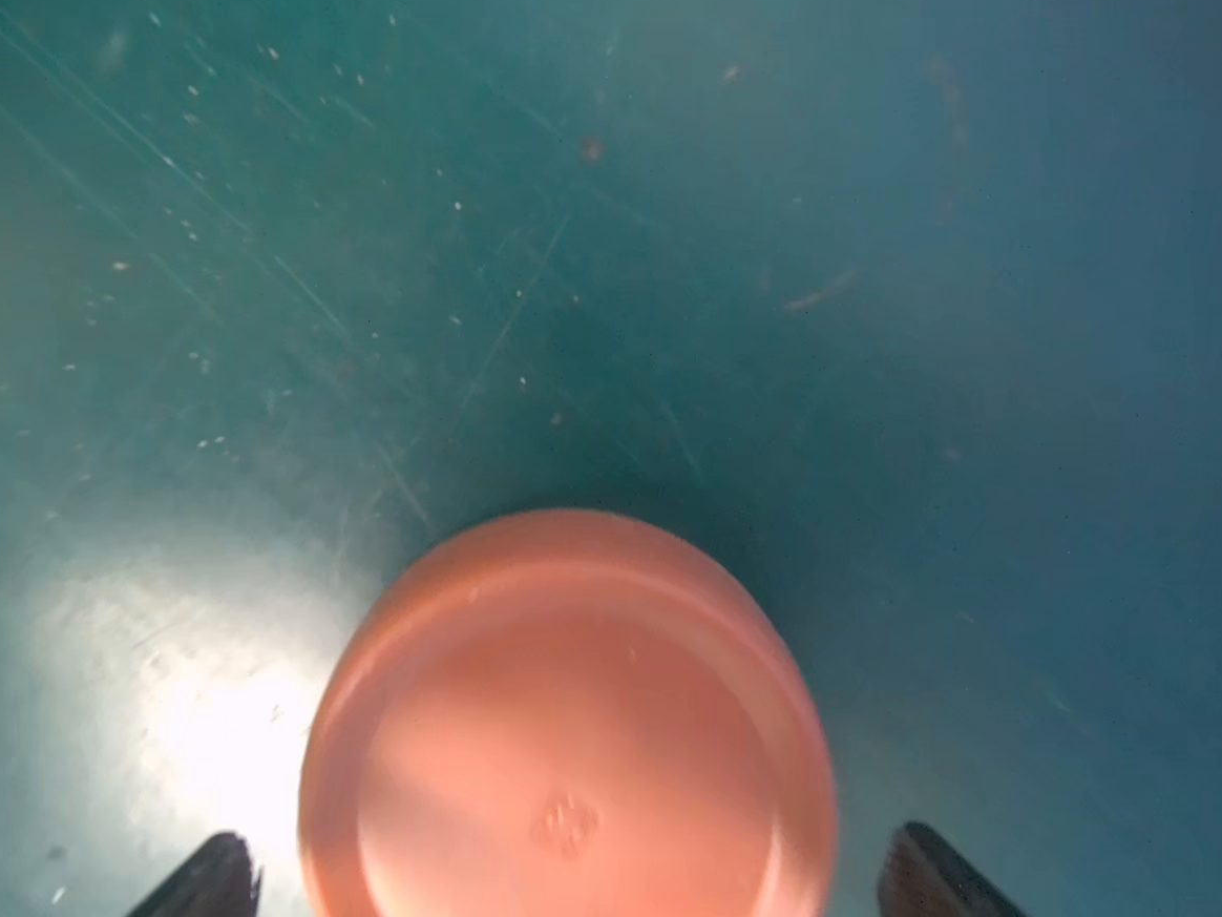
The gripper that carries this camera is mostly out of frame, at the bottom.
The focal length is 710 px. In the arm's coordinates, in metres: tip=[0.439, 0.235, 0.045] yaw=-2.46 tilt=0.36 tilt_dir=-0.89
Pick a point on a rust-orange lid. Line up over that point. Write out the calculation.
Rust-orange lid: at (566, 795)
Spot straight below the gripper: (554, 841)
Offset right in the image: about 0.001 m
Offset up in the image: about 0.007 m
Image right, in the arm's axes = (cos(yaw), sin(yaw)) = (cos(-2.46), sin(-2.46)) = (-0.777, -0.630)
Image up, in the arm's axes = (-sin(yaw), cos(yaw)) = (0.630, -0.777)
Move = offset right * image right + offset up * image up = 0.001 * (-0.777, -0.630) + 0.007 * (0.630, -0.777) = (0.004, -0.006) m
Target = tip + move = (0.439, 0.235) + (0.004, -0.006) = (0.443, 0.229) m
Length of the move = sqrt(0.004^2 + (-0.006)^2) = 0.007 m
Lined up already (within 0.02 m)? 0.007 < 0.02, so yes
